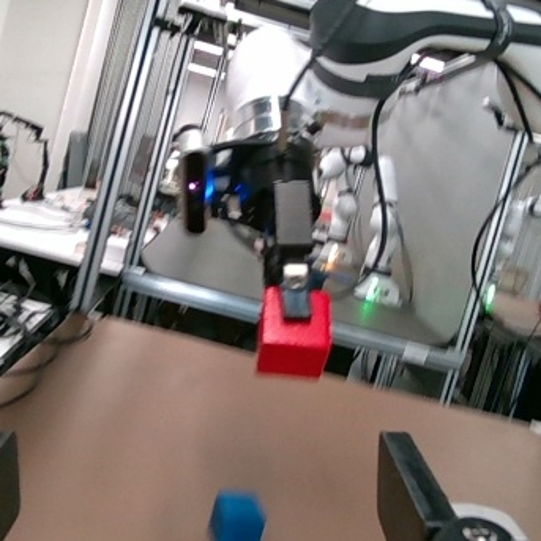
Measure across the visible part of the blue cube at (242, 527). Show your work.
Physical size ≈ 6.2 cm
Edge pixels: (211, 521), (262, 531)
Size in pixels = √((262 - 211)² + (531 - 521)²) = 52 px
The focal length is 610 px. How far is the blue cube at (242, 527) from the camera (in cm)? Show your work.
Depth = focal length · physical size / size in pixels = 610 · 6.2 / 52 = 72.7 cm
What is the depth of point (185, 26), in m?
1.351
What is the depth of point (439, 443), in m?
1.217
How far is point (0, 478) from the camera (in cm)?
14.0
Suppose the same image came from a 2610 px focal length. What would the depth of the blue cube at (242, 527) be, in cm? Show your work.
Depth = focal length · physical size / size in pixels = 2610 · 6.2 / 52 = 311.2 cm
